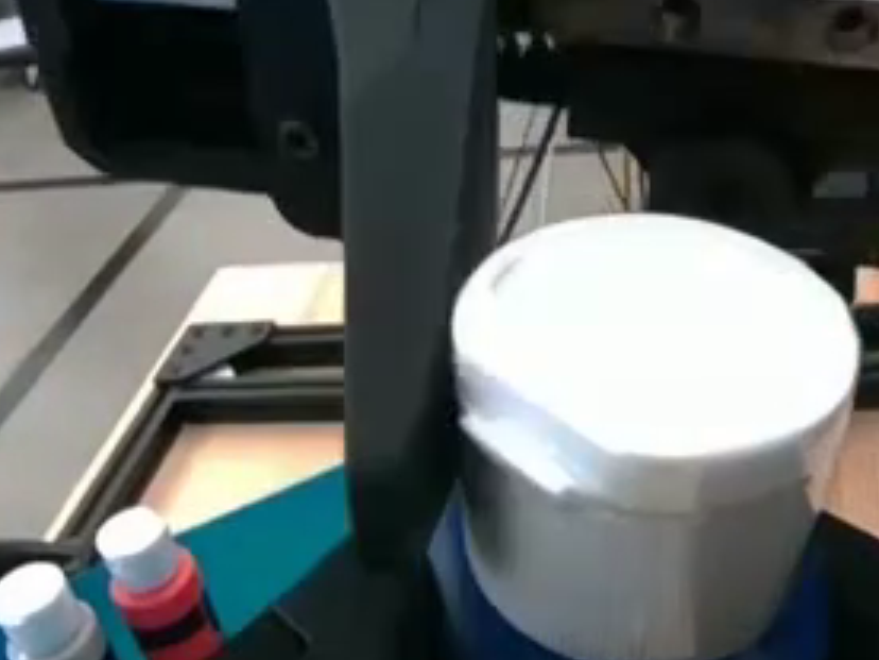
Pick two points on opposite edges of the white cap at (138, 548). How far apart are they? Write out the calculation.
Real size ≈ 3.1 cm
Edge pixels: (119, 515), (158, 584)
Size in the image = √((158 - 119)² + (584 - 515)²) = 79 px
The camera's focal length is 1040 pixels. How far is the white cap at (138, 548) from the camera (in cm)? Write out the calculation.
Distance = focal length × real size / size in the image = 1040 × 3.1 / 79 = 40.8 cm
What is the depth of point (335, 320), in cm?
67.4
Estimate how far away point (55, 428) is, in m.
2.080
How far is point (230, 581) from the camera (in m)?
0.459
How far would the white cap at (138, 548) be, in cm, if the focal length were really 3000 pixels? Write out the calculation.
Distance = focal length × real size / size in the image = 3000 × 3.1 / 79 = 117.7 cm
